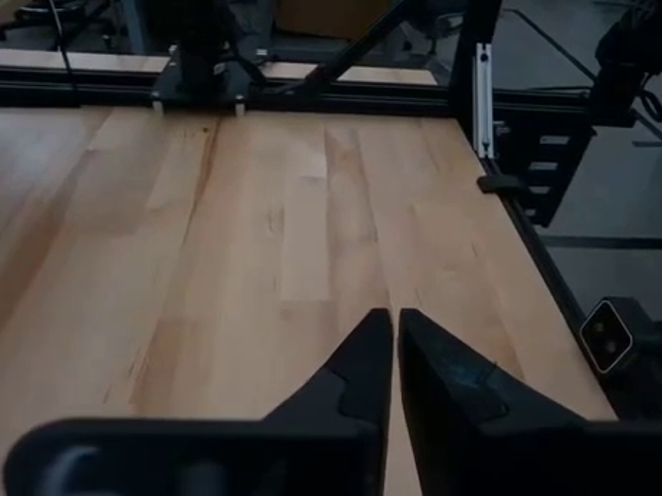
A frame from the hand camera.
dist the surface at <271, 341> to the surface at <5, 416>	175 mm
the surface at <147, 94> depth (from camera)	638 mm
the surface at <517, 363> depth estimate	356 mm
